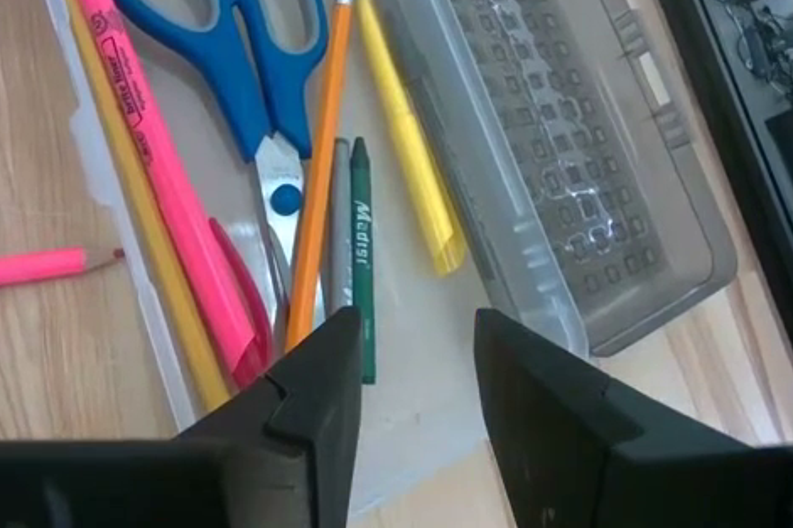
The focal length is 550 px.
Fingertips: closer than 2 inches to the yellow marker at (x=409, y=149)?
nope
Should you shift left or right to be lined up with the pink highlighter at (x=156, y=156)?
left
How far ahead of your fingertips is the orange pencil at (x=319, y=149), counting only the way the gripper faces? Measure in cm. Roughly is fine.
9 centimeters
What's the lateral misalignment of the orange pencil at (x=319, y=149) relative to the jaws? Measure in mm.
27 millimeters to the left
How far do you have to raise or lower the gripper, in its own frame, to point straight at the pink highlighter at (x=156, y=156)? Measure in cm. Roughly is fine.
2 centimeters up
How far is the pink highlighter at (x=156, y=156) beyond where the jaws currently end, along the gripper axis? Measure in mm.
66 millimeters
